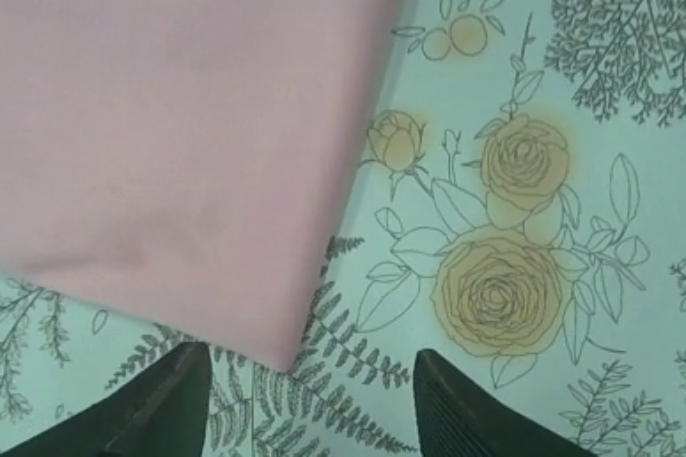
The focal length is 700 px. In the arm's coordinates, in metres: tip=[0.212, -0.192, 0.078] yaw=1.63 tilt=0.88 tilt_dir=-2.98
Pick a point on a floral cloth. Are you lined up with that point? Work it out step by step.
Floral cloth: pixel (623, 195)
Going straight down, the gripper lands at: (337, 334)
Error right in the picture ≈ 0.087 m
Error up in the picture ≈ 0.042 m
Picture right, in the arm's axes = (cos(yaw), sin(yaw)) = (cos(1.63), sin(1.63)) = (-0.059, 0.998)
Picture up, in the arm's axes = (-sin(yaw), cos(yaw)) = (-0.998, -0.059)
Move = error right * picture right + error up * picture up = 0.087 * (-0.059, 0.998) + 0.042 * (-0.998, -0.059) = (-0.047, 0.084) m
Target = tip + move = (0.212, -0.192) + (-0.047, 0.084) = (0.165, -0.108) m
Length of the move = sqrt((-0.047)^2 + 0.084^2) = 0.096 m
Lined up (within 0.02 m)? 0.096 >= 0.02, so no
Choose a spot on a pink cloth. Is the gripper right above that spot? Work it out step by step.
Pink cloth: pixel (96, 84)
Going straight down, the gripper lands at: (337, 334)
Error right in the picture ≈ -0.079 m
Error up in the picture ≈ 0.082 m
Picture right, in the arm's axes = (cos(yaw), sin(yaw)) = (cos(1.63), sin(1.63)) = (-0.059, 0.998)
Picture up, in the arm's axes = (-sin(yaw), cos(yaw)) = (-0.998, -0.059)
Move = error right * picture right + error up * picture up = -0.079 * (-0.059, 0.998) + 0.082 * (-0.998, -0.059) = (-0.077, -0.084) m
Target = tip + move = (0.212, -0.192) + (-0.077, -0.084) = (0.135, -0.276) m
Length of the move = sqrt((-0.077)^2 + (-0.084)^2) = 0.114 m
Lined up (within 0.02 m)? 0.114 >= 0.02, so no
